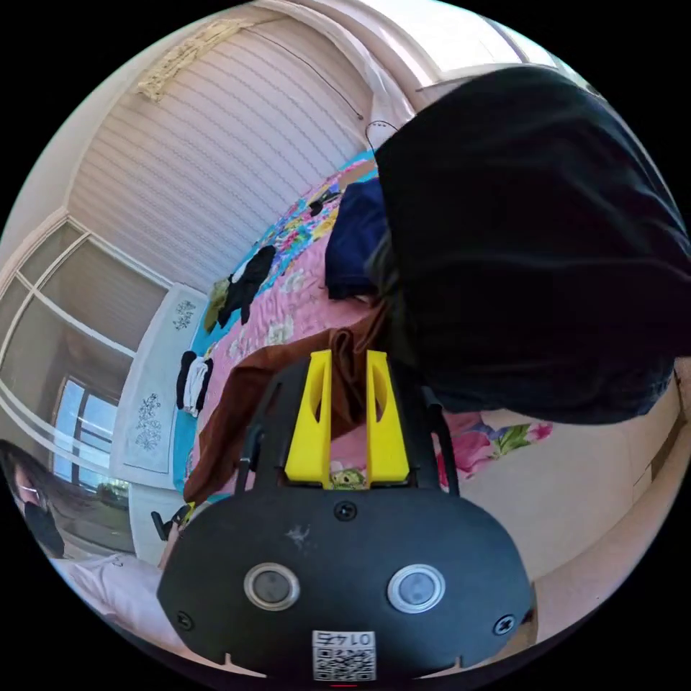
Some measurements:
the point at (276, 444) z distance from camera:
7 centimetres
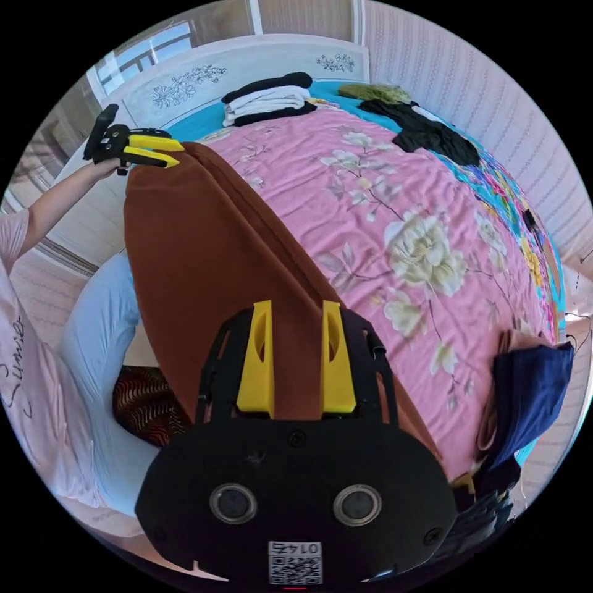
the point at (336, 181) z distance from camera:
28 centimetres
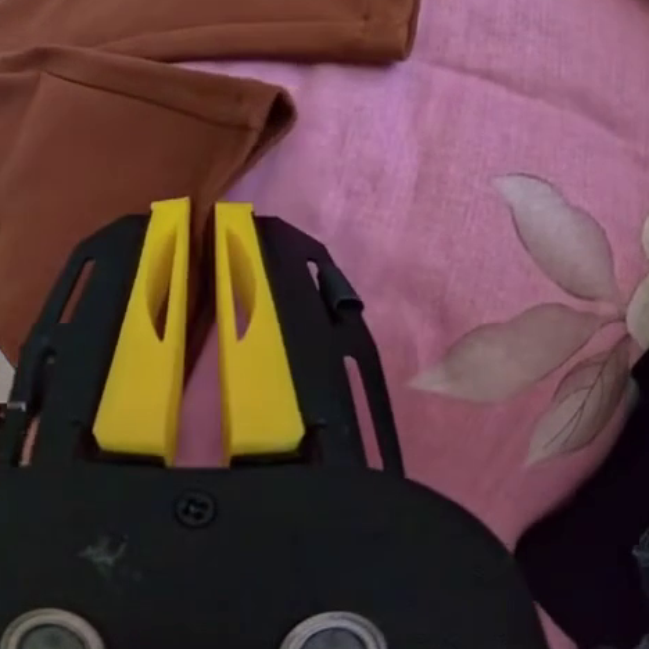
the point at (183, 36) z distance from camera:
16 centimetres
